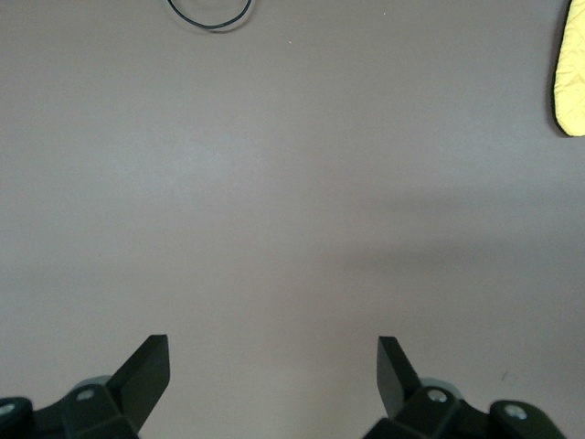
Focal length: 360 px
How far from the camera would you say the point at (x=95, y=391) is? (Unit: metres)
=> I'd say 0.110 m.
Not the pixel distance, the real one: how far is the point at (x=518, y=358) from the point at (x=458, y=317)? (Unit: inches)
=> The distance is about 5.2 in.
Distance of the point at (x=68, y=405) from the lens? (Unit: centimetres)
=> 10.2 cm or so.
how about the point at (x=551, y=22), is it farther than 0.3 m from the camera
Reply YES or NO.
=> YES
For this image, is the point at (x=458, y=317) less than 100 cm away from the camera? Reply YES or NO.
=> YES
